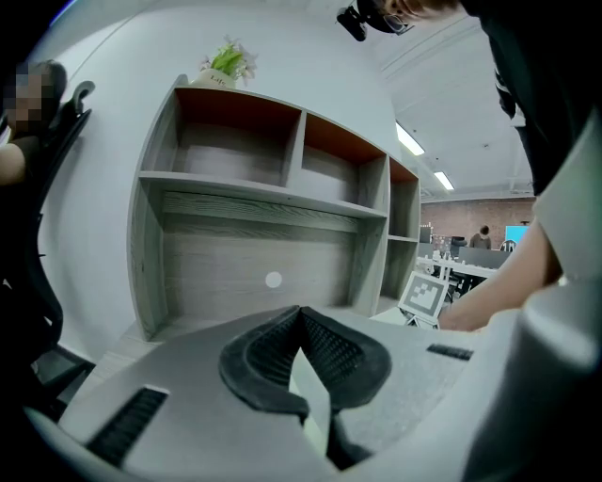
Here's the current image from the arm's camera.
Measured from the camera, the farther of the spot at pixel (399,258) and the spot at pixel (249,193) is the spot at pixel (399,258).
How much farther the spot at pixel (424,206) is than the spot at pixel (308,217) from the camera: 3795mm.
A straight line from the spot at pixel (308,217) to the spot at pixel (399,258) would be 490mm long.
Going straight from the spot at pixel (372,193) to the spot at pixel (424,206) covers 5888mm.
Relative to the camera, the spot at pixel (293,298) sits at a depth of 438mm.
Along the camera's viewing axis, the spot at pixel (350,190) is 503mm out.
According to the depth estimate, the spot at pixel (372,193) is 457mm from the camera.
